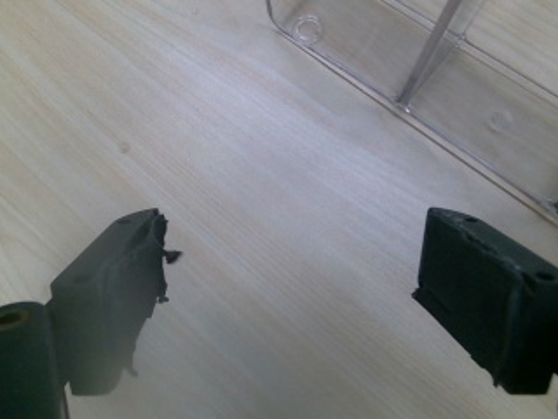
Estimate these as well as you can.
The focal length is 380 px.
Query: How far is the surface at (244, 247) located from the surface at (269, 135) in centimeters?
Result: Somewhere around 5.7cm.
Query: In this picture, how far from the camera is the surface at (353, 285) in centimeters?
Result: 17.4cm.
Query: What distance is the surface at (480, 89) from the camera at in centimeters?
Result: About 18.3cm from the camera.
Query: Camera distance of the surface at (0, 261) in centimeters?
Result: Around 19.2cm.
